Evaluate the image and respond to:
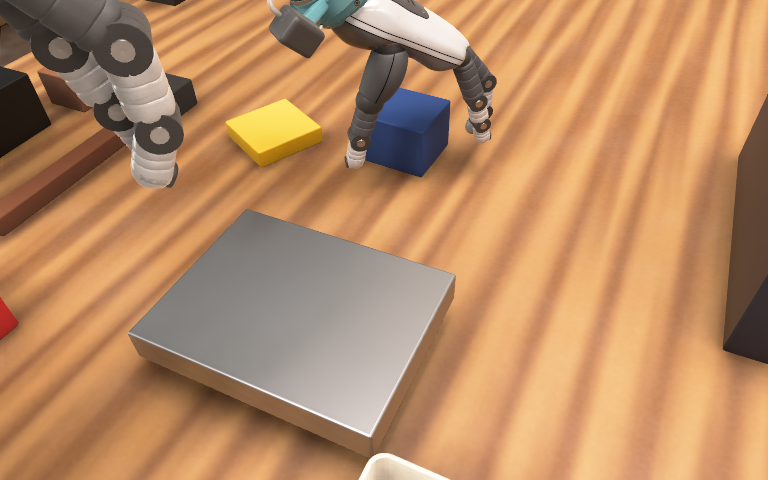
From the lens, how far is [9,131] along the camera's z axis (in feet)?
1.928

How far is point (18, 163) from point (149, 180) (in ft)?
1.561

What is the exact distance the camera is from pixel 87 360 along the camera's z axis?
411 millimetres

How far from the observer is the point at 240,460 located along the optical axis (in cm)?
35.6

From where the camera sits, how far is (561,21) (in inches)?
30.52

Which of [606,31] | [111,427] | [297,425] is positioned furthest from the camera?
[606,31]

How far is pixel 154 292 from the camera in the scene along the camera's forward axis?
0.454m

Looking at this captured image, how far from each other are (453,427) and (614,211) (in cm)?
24.9

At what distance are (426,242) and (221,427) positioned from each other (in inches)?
8.31

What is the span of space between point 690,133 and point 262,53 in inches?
19.30

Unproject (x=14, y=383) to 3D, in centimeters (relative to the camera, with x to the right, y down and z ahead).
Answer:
(-24.7, 9.6, 39.9)

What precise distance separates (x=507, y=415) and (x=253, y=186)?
0.305 meters

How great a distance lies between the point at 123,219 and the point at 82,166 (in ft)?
0.281

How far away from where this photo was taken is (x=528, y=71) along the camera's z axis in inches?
26.90

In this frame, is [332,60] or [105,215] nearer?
[105,215]

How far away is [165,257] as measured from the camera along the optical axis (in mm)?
481

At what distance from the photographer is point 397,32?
416 millimetres

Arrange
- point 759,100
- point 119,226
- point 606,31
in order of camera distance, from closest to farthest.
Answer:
point 119,226
point 759,100
point 606,31

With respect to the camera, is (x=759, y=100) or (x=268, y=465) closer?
(x=268, y=465)

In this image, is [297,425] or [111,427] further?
[111,427]

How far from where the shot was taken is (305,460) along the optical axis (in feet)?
1.163

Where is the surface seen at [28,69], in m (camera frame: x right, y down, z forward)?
(-0.429, -0.206, 0.720)

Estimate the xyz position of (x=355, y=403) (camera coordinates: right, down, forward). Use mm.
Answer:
(-16, 91, 330)
